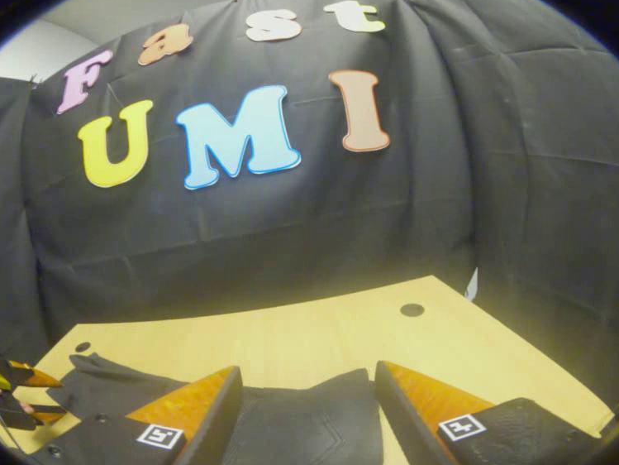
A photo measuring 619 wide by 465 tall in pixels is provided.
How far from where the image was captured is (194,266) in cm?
72.9

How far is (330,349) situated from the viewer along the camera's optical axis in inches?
17.30

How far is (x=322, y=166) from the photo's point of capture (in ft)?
2.34

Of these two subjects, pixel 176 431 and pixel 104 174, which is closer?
pixel 176 431

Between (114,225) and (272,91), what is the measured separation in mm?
679

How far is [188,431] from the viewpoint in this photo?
64mm

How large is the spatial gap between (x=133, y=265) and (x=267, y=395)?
2.175 ft

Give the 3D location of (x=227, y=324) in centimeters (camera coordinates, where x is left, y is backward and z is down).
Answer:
(19.7, -57.6, 24.8)

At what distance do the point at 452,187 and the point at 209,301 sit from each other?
0.87 m

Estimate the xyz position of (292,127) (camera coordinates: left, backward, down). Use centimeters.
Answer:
(4.4, -68.8, -33.3)

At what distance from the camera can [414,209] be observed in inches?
30.69

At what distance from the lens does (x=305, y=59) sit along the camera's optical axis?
0.66 meters

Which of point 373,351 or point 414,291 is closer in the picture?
point 373,351

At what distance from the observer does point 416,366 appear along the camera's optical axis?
0.35m

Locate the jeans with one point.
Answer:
(303, 442)

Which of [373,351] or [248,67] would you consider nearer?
[373,351]

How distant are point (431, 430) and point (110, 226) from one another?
37.19 inches

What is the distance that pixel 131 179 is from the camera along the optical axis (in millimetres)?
680
